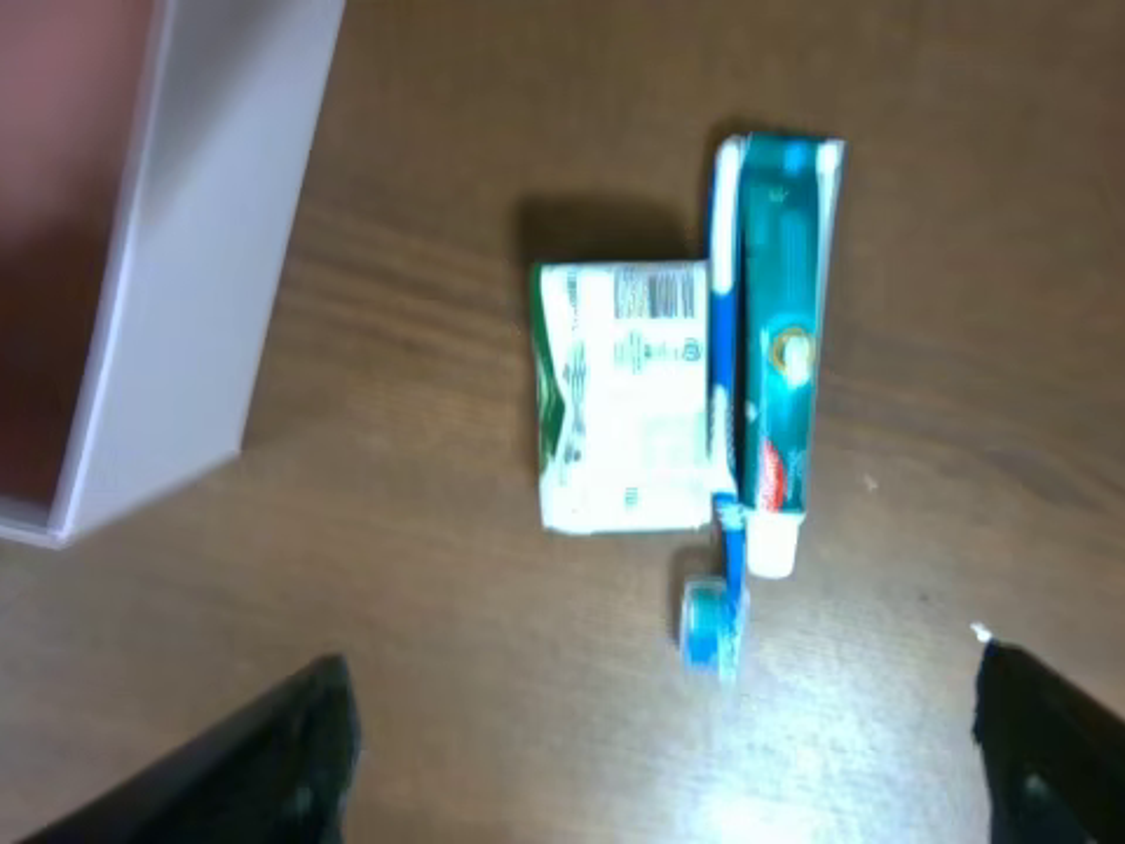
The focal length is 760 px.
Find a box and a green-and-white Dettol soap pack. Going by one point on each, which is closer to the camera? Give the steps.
Box: pixel (108, 425), depth ≈ 17.5 cm
Green-and-white Dettol soap pack: pixel (617, 312), depth ≈ 23.3 cm
Comparison: 17.5 < 23.3
Answer: box
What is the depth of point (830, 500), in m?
0.282
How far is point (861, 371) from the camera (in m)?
0.273
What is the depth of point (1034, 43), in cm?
25.5
